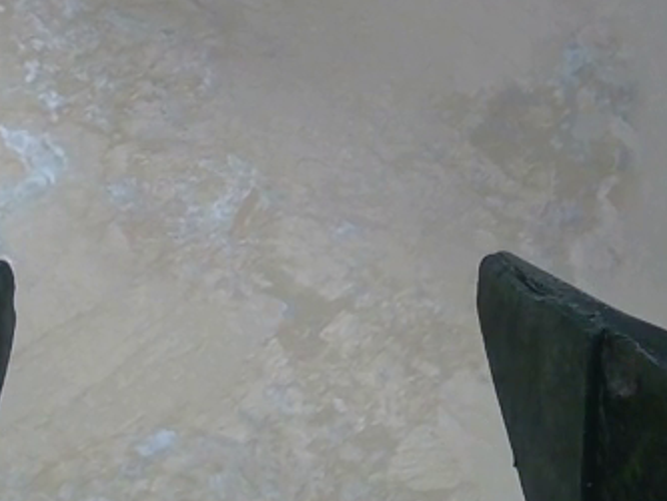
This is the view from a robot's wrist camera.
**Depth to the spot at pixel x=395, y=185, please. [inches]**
13.9

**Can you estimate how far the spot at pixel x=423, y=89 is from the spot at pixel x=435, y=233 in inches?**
2.6

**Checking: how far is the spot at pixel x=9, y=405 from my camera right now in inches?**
11.8

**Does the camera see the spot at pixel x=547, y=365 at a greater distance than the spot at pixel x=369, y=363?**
No

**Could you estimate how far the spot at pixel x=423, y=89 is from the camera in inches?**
14.1

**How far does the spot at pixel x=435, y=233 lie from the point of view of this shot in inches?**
14.1

